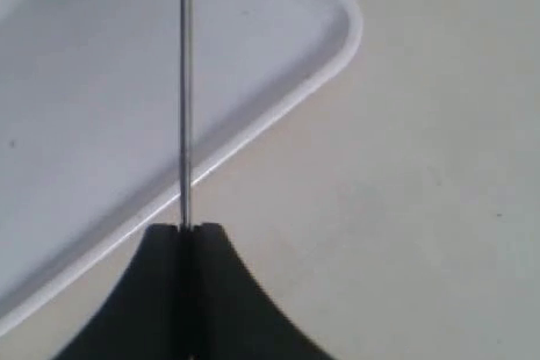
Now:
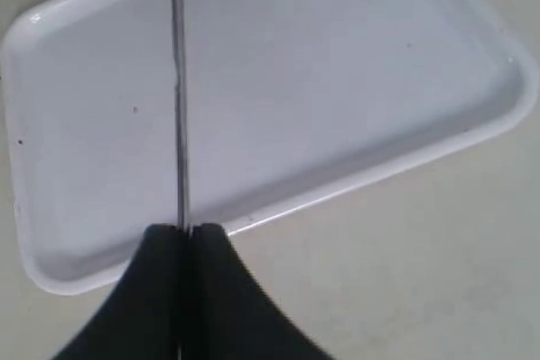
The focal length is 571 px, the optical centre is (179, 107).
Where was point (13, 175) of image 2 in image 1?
out of view
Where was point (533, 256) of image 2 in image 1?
[391, 171]
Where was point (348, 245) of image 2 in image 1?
[235, 211]
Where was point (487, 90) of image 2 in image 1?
[320, 33]
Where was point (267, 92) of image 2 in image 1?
[132, 90]
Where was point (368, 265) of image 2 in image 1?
[256, 224]
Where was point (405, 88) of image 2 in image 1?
[252, 52]
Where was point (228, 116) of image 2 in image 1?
[101, 124]
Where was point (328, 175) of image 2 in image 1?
[203, 153]
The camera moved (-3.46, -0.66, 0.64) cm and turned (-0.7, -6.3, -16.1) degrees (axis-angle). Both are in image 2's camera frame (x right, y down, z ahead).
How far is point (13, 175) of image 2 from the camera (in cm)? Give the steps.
Same point in image 1: out of view, so can't triangulate
Estimated depth: about 32.0 cm
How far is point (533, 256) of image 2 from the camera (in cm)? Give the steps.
Same point in image 1: (391, 171)
Lens distortion: small
Without the rotation = (391, 171) rotated by (0.7, 6.3, 16.1) degrees = (438, 235)
Parallax in x = 438 - 533 = -95 px
Pixels from centre = 438 - 179 = 259 px
Depth = (focal length * move right - pixels from centre * move ahead) / parallax = (571 * (-3.46) - 259 * 0.64) / (-95) = (-1975.66 - 165.76) / (-95) = -2141.42 / (-95) = 22.5 cm
